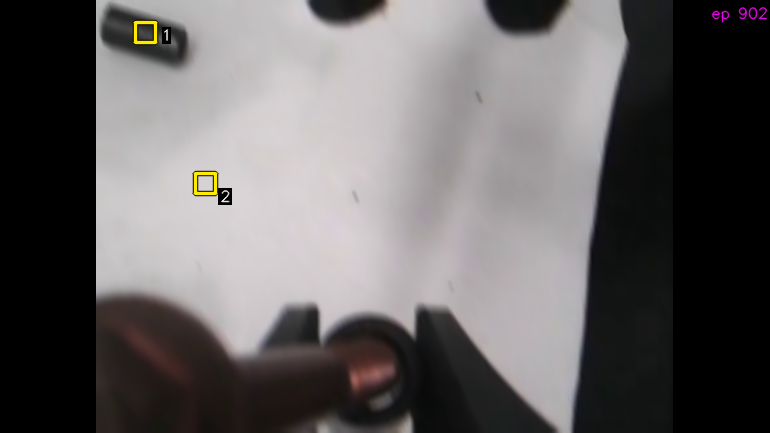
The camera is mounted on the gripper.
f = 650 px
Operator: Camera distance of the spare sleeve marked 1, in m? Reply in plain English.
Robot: Approximately 0.276 m.
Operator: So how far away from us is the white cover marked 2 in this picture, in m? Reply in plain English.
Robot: That's 0.267 m.
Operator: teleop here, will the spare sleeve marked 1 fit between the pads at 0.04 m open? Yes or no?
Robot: Yes.
